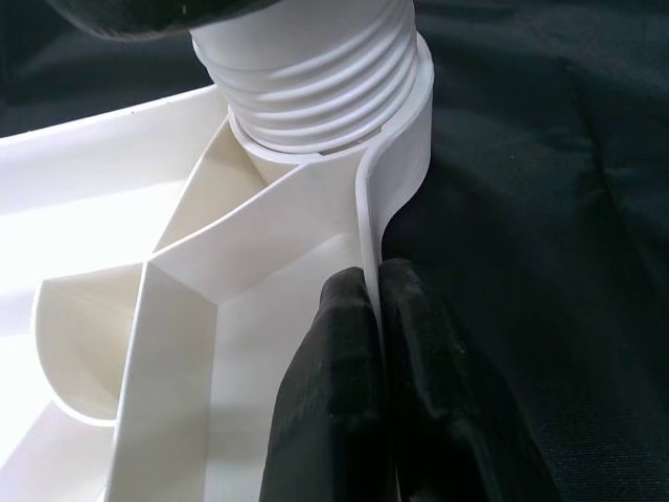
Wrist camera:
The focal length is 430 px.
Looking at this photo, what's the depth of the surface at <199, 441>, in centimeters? Approximately 13 centimeters.
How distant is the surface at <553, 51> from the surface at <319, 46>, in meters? Approximately 0.12 meters.
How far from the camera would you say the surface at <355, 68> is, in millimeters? Approximately 96 millimeters.
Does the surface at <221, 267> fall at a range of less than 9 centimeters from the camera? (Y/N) N.
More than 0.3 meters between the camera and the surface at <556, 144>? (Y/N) N.
